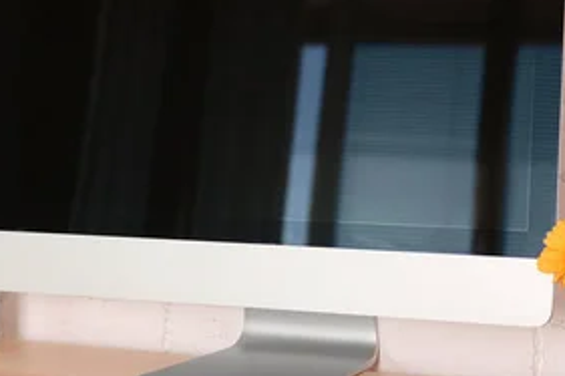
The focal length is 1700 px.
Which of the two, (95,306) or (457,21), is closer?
(457,21)

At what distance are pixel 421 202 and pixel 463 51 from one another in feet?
0.52

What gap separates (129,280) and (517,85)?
0.47 metres

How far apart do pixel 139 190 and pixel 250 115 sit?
0.15 m

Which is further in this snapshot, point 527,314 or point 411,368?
point 411,368

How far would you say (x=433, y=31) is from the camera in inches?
68.6

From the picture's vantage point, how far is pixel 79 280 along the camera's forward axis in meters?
1.87

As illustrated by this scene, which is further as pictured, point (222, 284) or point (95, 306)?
point (95, 306)

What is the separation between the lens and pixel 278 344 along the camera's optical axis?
1.91 metres

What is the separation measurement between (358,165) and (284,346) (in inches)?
10.0

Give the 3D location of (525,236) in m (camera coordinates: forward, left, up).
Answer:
(1.70, -0.24, -0.05)

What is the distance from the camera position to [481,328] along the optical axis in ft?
6.45

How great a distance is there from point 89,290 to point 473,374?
1.51 feet

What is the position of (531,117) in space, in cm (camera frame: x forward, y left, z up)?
(170, -25, 7)

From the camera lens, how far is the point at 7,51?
1929mm

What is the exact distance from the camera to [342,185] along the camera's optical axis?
1772 millimetres

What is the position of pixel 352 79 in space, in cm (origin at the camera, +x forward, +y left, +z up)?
(177, -7, 11)

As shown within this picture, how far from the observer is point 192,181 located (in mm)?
1833

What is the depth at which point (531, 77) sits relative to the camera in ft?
5.59

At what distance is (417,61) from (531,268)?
0.80 ft

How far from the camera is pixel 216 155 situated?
183cm
